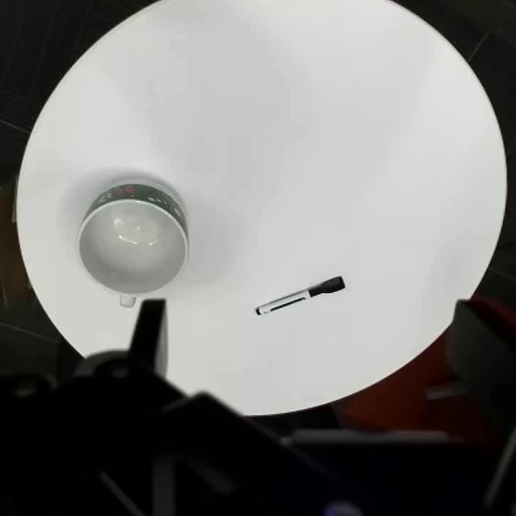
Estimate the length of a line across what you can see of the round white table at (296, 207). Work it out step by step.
Actual span ≈ 59.8 cm
Endpoints: (16, 207), (504, 207)
Span in pixels = 504 - 16 = 488 px
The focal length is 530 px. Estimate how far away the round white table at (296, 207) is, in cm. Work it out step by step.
Distance from the camera = focal length × actual span / span in pixels = 530 × 59.8 / 488 = 64.9 cm
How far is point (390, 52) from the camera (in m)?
0.558
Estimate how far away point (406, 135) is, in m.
0.605
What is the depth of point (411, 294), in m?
0.720
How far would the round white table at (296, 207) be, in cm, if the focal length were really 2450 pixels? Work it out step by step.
Distance from the camera = focal length × actual span / span in pixels = 2450 × 59.8 / 488 = 300.2 cm
